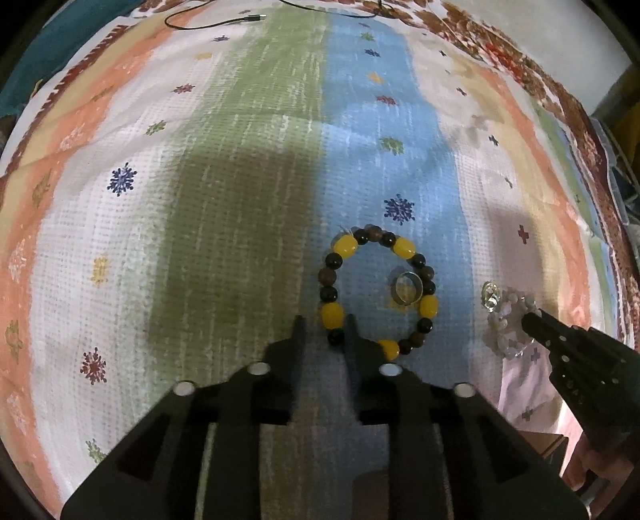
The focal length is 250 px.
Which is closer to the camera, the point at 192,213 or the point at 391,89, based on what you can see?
the point at 192,213

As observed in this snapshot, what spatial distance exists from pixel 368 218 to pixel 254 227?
0.225 ft

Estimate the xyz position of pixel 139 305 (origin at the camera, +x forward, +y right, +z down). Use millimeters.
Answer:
(102, -98, 22)

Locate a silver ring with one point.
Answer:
[407,289]

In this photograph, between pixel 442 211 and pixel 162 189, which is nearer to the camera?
pixel 162 189

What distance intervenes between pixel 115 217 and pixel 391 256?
0.17 m

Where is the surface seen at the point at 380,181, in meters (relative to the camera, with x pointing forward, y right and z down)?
(0.158, 0.038, -0.056)

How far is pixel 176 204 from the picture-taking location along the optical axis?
12.0 cm

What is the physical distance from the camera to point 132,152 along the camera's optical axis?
0.12 meters

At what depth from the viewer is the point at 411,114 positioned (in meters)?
0.19

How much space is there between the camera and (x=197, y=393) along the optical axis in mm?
65

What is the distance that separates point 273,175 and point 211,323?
92mm

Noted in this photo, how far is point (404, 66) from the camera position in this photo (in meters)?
0.22

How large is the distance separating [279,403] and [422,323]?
100 millimetres

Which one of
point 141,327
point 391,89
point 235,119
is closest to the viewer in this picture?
point 141,327

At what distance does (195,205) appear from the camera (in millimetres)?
123

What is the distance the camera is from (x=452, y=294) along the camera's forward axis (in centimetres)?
14.7

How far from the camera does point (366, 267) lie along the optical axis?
140mm
